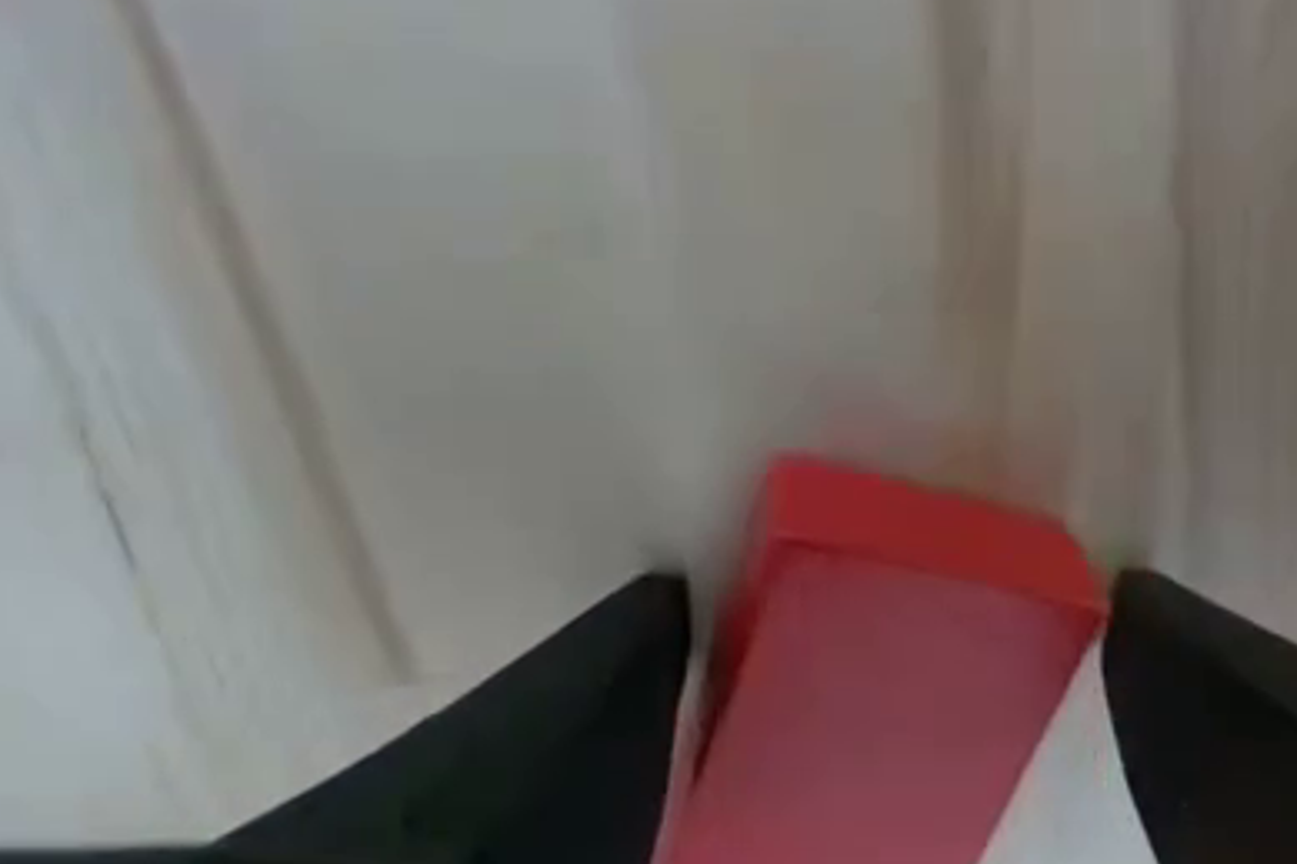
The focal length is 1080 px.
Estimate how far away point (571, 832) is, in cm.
7.4
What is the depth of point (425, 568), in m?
0.086
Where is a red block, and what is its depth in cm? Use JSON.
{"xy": [918, 612], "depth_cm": 8.6}
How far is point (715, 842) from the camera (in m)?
0.099
